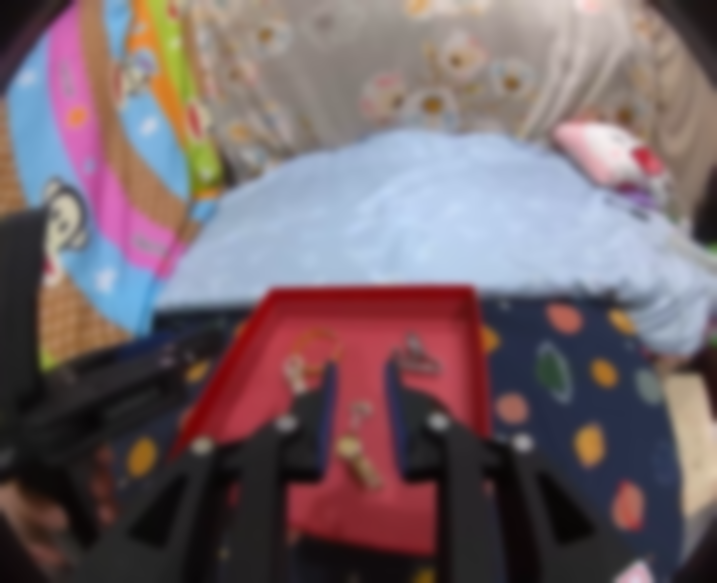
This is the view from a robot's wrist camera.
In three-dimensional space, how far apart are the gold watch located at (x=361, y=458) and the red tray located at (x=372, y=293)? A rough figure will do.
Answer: 17 cm.
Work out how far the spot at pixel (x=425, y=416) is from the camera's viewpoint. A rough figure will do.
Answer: 8 cm.
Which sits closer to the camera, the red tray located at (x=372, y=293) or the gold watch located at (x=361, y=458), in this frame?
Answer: The gold watch.
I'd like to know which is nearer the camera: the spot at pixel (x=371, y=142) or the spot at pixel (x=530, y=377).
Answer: The spot at pixel (x=530, y=377).
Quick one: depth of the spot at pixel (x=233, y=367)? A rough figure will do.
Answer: 26 cm.
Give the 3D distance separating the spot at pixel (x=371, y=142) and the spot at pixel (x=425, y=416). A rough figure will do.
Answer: 101 cm.
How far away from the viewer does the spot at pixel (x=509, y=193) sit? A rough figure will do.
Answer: 49 cm.
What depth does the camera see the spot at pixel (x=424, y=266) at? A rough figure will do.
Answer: 34 cm.
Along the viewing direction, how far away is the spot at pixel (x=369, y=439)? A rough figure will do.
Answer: 22 cm.
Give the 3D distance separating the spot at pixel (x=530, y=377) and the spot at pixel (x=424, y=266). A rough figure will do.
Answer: 18 cm.
